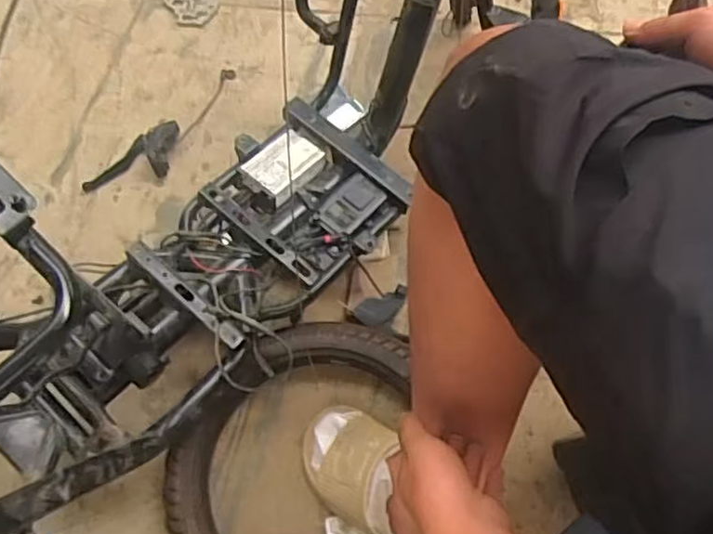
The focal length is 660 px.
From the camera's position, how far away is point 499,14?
71.3 cm

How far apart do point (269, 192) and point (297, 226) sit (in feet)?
0.185

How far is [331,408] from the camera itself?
2.788ft

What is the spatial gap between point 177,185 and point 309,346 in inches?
13.69

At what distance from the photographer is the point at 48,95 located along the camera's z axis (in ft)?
3.448

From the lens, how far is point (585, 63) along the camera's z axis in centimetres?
40.3

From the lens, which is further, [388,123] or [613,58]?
[388,123]

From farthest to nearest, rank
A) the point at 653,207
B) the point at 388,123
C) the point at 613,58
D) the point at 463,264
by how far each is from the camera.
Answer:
the point at 388,123, the point at 463,264, the point at 613,58, the point at 653,207

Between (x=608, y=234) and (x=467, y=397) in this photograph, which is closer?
(x=608, y=234)

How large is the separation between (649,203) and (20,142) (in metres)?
0.979

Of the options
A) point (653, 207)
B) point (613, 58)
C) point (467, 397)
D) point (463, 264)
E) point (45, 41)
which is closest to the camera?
point (653, 207)

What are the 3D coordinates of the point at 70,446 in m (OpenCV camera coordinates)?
(-0.307, 0.192, 0.705)

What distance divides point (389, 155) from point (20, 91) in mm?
604

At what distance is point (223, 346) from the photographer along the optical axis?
0.792 metres

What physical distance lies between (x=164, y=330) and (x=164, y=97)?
0.450 metres

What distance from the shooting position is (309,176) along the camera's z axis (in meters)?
0.882

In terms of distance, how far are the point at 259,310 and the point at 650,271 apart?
21.39 inches

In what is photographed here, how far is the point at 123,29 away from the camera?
110.9 cm

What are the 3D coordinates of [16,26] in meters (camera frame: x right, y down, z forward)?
(-0.575, -0.407, 1.111)

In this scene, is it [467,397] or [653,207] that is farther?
[467,397]

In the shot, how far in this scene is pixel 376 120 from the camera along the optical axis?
897 millimetres

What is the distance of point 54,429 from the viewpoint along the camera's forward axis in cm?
70.9

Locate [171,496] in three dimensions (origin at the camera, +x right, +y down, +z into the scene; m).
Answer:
(-0.212, 0.263, 0.757)
